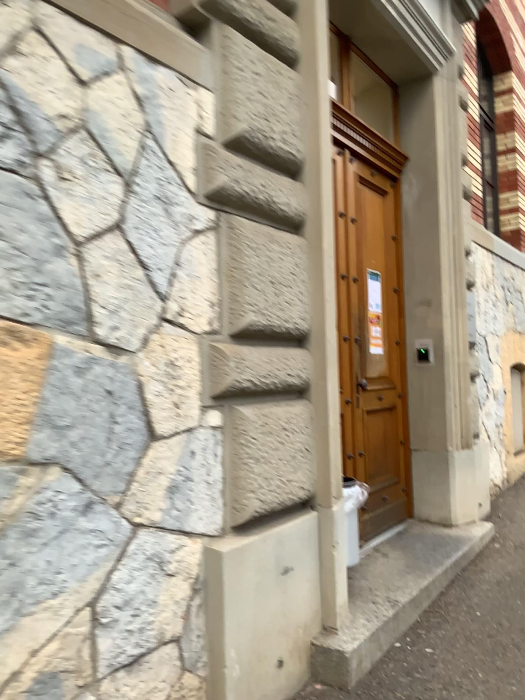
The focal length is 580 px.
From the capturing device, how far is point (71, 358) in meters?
1.76

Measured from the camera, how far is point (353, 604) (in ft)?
9.48

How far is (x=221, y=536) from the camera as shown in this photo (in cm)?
221

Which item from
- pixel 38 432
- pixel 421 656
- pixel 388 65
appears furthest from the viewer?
pixel 388 65

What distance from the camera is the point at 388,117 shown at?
14.9 ft

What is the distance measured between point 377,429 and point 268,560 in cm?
208

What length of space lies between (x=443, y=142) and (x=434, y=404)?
1.99 metres

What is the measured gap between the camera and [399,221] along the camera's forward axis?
447 centimetres

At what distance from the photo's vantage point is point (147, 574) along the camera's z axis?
1.92 metres

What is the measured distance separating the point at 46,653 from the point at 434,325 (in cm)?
348

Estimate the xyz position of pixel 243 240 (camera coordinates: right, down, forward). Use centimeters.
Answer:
(-7, -42, 237)

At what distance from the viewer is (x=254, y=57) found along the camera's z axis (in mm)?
2520

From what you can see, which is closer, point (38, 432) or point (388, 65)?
point (38, 432)

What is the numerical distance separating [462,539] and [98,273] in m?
3.31

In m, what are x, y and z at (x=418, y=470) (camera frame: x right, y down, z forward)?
(1.17, 0.96, 4.32)

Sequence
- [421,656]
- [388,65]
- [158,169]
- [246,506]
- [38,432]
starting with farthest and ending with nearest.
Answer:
[388,65] → [421,656] → [246,506] → [158,169] → [38,432]

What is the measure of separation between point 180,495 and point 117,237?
36.7 inches

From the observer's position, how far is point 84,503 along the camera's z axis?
5.77 feet

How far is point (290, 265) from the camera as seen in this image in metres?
2.57

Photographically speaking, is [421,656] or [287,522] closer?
[287,522]

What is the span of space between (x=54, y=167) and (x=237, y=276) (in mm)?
847

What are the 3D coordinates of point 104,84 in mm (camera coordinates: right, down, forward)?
(-521, -852, 1915)

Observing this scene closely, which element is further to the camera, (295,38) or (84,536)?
(295,38)
